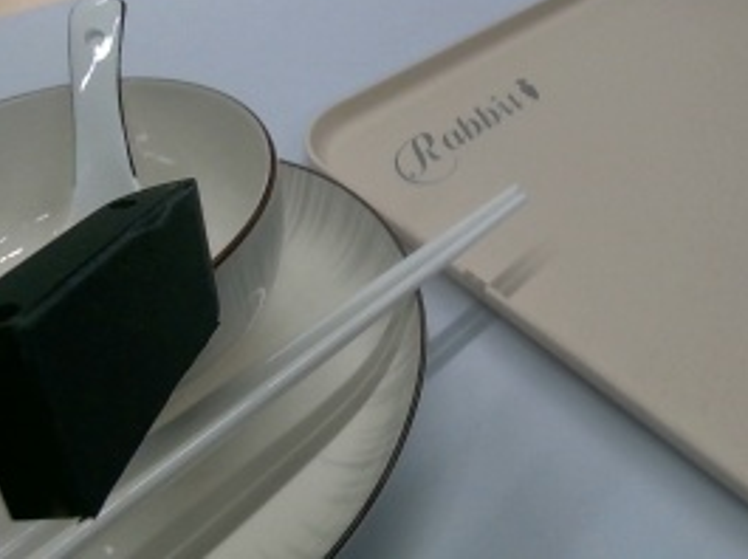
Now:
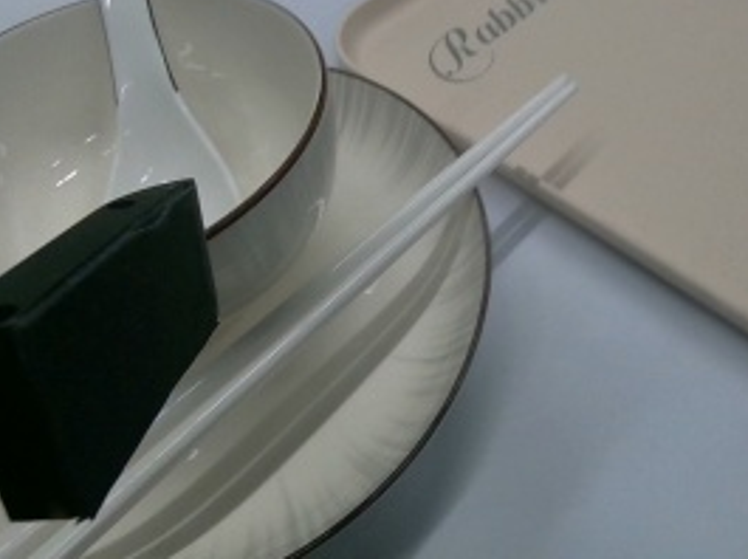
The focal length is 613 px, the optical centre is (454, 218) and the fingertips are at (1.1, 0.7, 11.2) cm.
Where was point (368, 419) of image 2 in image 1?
[283, 525]
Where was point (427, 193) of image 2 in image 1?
[378, 285]
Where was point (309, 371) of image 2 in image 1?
[230, 467]
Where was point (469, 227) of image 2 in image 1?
[409, 330]
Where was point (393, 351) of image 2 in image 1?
[322, 451]
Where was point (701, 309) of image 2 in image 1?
[642, 427]
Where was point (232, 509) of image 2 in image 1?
out of view
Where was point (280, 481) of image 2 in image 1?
out of view
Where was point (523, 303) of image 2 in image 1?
[459, 410]
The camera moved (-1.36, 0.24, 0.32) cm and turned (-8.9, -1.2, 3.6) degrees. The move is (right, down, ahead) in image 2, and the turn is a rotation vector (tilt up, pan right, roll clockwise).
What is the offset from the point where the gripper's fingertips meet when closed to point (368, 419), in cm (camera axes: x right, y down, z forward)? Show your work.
Match in image 1: (283, 525)
Lens distortion: small
Without the rotation = (283, 525) rotated by (8.9, 1.2, -3.6) degrees = (322, 421)
Shift in x = 322 - 368 = -46 px
Pixels from centre = 322 - 454 = -132 px
Depth = (focal length × move right - pixels from centre × move ahead) / shift = (613 × (-1.36) - (-132) × 0.32) / (-46) = (-833.68 - (-42.24)) / (-46) = -791.44 / (-46) = 17.2 cm
Right of the camera = (x - centre x) × depth / focal length = (368 - 454) × 17.2 / 613 = -2.4 cm
Down from the camera = (y - centre y) × depth / focal length = (419 - 218) × 17.2 / 613 = 5.6 cm
Offset = (right, down, depth) - fingertips = (-2.4, 5.6, 17.2) - (1.1, 0.7, 11.2) = (-3.5, 4.9, 6.0) cm
Between the fingers? no
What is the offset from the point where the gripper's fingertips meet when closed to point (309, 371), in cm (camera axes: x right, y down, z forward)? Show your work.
Match in image 1: (230, 467)
Lens distortion: small
Without the rotation = (230, 467) rotated by (8.9, 1.2, -3.6) degrees = (267, 373)
Shift in x = 267 - 309 = -42 px
Pixels from centre = 267 - 454 = -187 px
Depth = (focal length × move right - pixels from centre × move ahead) / shift = (613 × (-1.36) - (-187) × 0.32) / (-42) = (-833.68 - (-59.84)) / (-42) = -773.84 / (-42) = 18.4 cm
Right of the camera = (x - centre x) × depth / focal length = (309 - 454) × 18.4 / 613 = -4.4 cm
Down from the camera = (y - centre y) × depth / focal length = (371 - 218) × 18.4 / 613 = 4.6 cm
Offset = (right, down, depth) - fingertips = (-4.4, 4.6, 18.4) - (1.1, 0.7, 11.2) = (-5.5, 3.9, 7.2) cm
Between the fingers? no
